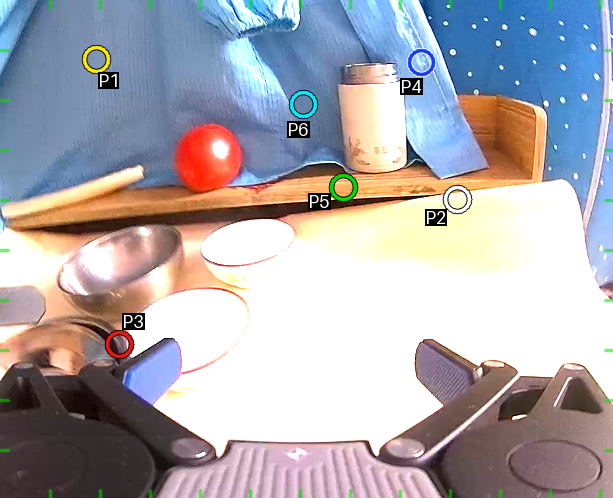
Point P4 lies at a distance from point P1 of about 38.6 cm.
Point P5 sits 34.5 cm from the camera.
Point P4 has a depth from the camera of 33.9 cm.
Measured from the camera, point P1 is 35.9 cm away.
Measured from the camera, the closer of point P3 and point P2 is point P3.
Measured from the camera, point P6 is 38.8 cm away.
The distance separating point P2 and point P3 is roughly 30.5 cm.
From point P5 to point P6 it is 11.7 cm.
